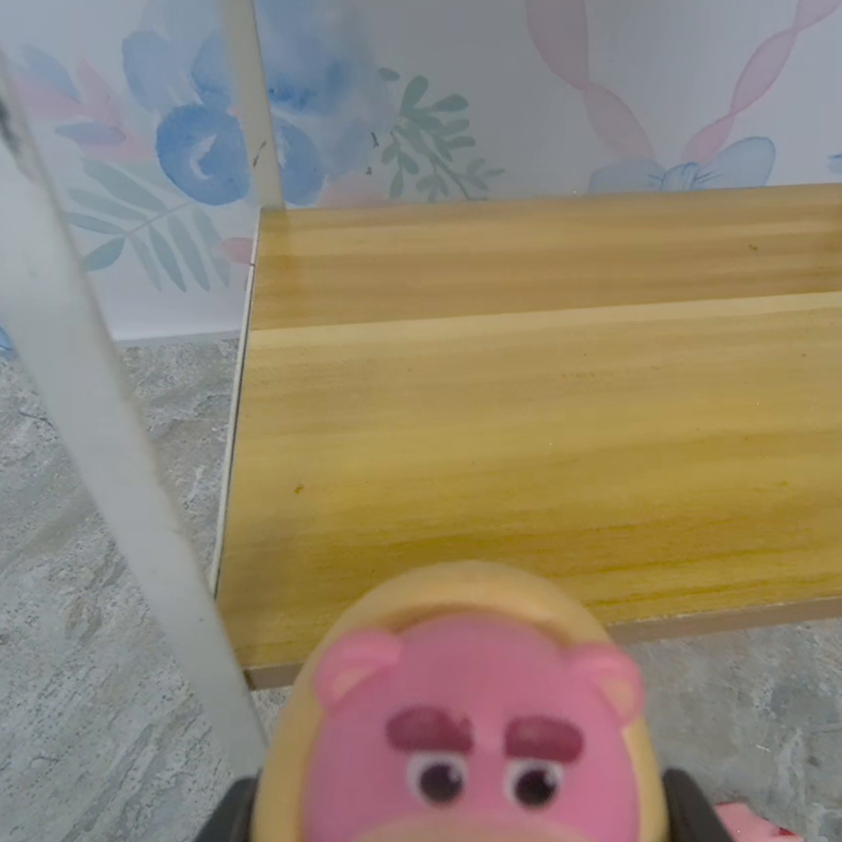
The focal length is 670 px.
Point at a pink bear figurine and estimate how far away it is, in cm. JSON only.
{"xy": [466, 809], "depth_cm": 6.6}
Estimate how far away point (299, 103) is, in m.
0.419
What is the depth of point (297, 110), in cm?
42.1
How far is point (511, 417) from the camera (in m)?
0.213
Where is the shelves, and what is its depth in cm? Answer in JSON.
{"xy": [705, 435], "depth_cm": 21.0}
